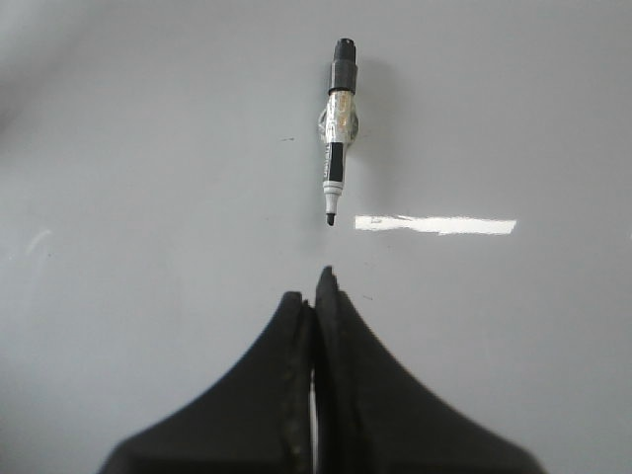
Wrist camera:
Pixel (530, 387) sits 0.35 m from the camera.
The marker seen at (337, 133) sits 0.34 m from the camera.
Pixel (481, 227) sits 0.36 m from the camera.
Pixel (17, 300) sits 0.35 m from the camera.
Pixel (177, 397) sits 0.35 m from the camera.
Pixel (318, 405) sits 0.11 m from the camera.
